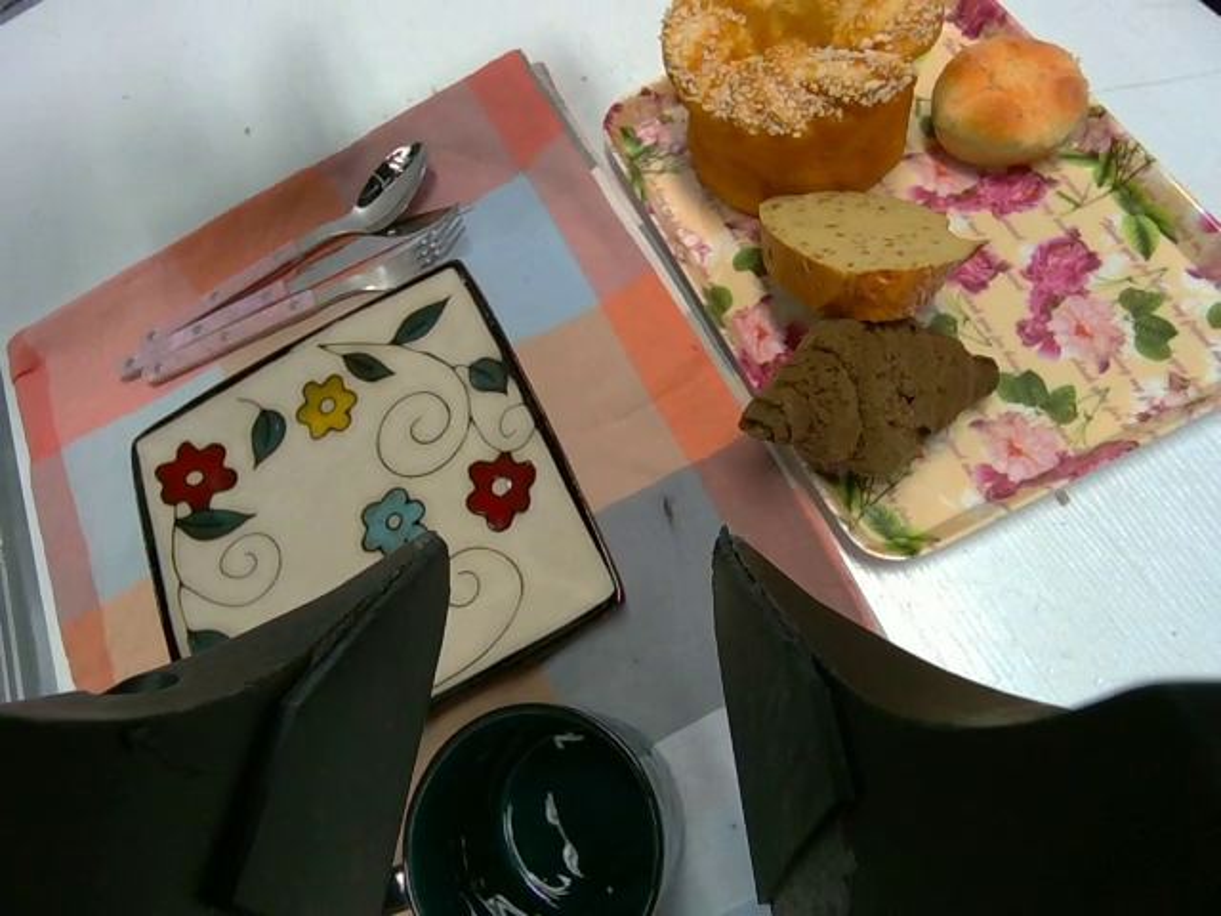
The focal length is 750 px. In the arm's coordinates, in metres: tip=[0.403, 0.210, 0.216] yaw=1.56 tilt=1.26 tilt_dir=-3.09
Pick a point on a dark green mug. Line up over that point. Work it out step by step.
Dark green mug: at (544, 810)
Where the gripper would land: (675, 663)
Gap right in the image ≈ -0.053 m
Gap up in the image ≈ -0.060 m
Image right, in the arm's axes = (cos(yaw), sin(yaw)) = (cos(1.56), sin(1.56)) = (0.011, 1.000)
Image up, in the arm's axes = (-sin(yaw), cos(yaw)) = (-1.000, 0.011)
Move = gap right * image right + gap up * image up = -0.053 * (0.011, 1.000) + (-0.060) * (-1.000, 0.011) = (0.059, -0.054) m
Goal = tip + move = (0.403, 0.210) + (0.059, -0.054) = (0.462, 0.156) m
Length of the move = sqrt(0.059^2 + (-0.054)^2) = 0.080 m
Lined up to begin with (within 0.02 m)? 0.080 >= 0.02, so no
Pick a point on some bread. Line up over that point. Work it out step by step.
Bread: at (1012, 96)
Where the gripper would land: (675, 663)
Gap right in the image ≈ 0.165 m
Gap up in the image ≈ 0.247 m
Image right, in the arm's axes = (cos(yaw), sin(yaw)) = (cos(1.56), sin(1.56)) = (0.011, 1.000)
Image up, in the arm's axes = (-sin(yaw), cos(yaw)) = (-1.000, 0.011)
Move = gap right * image right + gap up * image up = 0.165 * (0.011, 1.000) + 0.247 * (-1.000, 0.011) = (-0.245, 0.168) m
Goal = tip + move = (0.403, 0.210) + (-0.245, 0.168) = (0.158, 0.378) m
Length of the move = sqrt((-0.245)^2 + 0.168^2) = 0.297 m
Lined up to begin with (within 0.02 m)? 0.297 >= 0.02, so no
